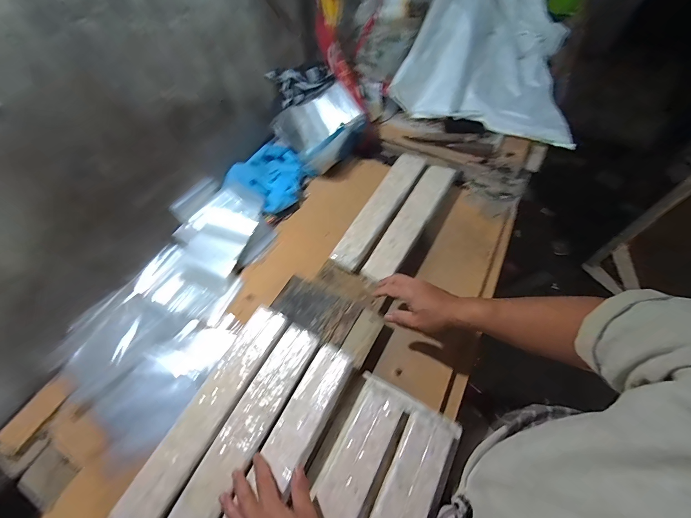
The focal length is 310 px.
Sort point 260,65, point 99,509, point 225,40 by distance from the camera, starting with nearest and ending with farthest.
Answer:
1. point 99,509
2. point 225,40
3. point 260,65

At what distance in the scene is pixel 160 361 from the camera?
604 millimetres

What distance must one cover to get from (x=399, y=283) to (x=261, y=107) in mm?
615

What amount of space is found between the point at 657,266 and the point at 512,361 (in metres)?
0.962

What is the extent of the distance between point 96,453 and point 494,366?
0.756 m

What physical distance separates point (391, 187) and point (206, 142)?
1.444 feet

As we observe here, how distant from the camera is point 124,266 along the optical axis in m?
0.648

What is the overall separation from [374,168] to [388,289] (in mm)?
424

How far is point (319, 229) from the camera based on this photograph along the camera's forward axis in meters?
0.776

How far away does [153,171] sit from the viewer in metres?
0.634

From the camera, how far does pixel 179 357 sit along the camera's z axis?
61.1 cm

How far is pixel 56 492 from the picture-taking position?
550 millimetres

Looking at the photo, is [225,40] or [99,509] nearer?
[99,509]

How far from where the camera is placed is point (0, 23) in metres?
0.379

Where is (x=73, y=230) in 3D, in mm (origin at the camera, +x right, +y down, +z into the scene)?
(-480, -50, 548)

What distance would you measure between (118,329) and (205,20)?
2.116 ft

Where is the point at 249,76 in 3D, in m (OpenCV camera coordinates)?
(-0.236, -0.446, 0.759)

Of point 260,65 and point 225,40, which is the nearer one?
point 225,40

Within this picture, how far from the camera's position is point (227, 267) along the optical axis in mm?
705

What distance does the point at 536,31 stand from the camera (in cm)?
96.2

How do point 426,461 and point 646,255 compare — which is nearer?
point 426,461

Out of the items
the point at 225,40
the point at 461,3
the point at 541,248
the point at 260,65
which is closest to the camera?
the point at 225,40

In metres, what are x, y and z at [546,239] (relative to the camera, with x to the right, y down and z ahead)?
(1.130, -0.109, 1.740)
